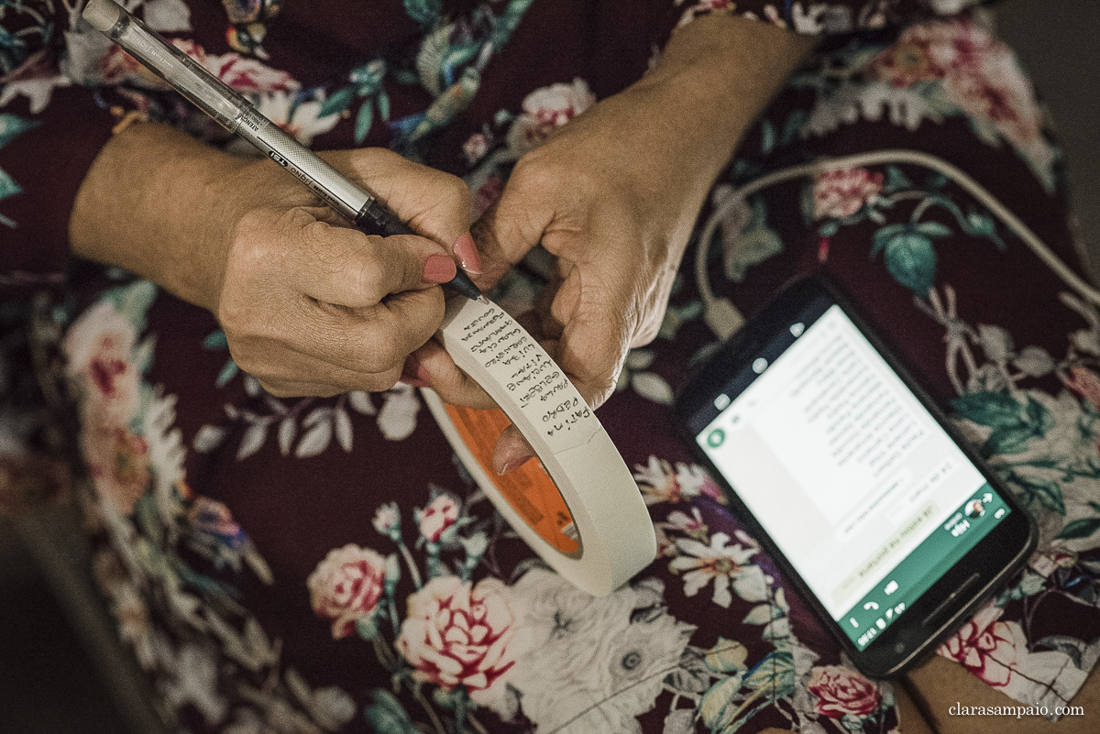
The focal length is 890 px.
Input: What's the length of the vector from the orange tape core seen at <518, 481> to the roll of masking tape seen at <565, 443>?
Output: Roughly 5.6cm
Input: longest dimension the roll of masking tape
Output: Roughly 10.7cm
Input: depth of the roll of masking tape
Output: Roughly 27.8cm
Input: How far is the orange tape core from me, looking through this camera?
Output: Roughly 32.9cm
